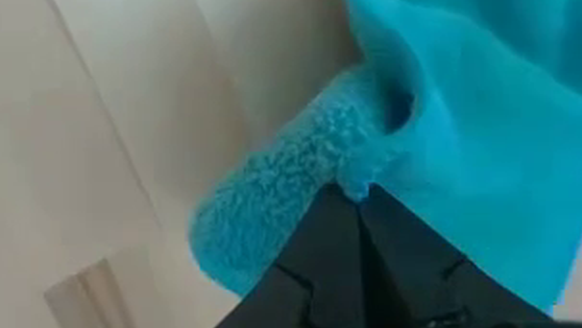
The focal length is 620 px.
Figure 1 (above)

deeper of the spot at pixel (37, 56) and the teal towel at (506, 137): the teal towel at (506, 137)
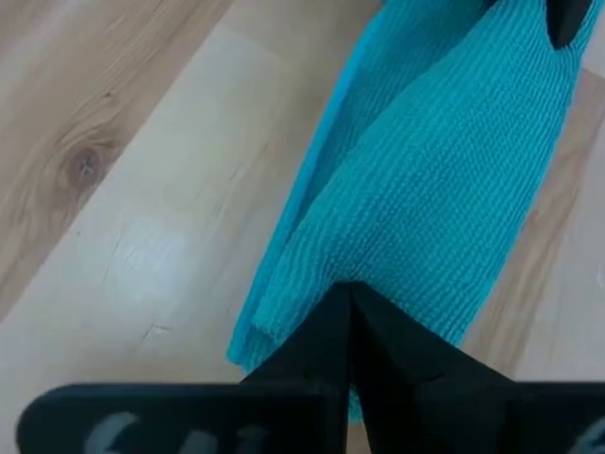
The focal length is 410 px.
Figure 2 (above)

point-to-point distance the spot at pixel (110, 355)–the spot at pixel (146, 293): 2cm
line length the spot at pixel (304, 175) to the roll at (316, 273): 3cm
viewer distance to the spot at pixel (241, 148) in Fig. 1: 23cm
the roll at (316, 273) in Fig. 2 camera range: 10cm
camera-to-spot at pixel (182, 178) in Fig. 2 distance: 12cm
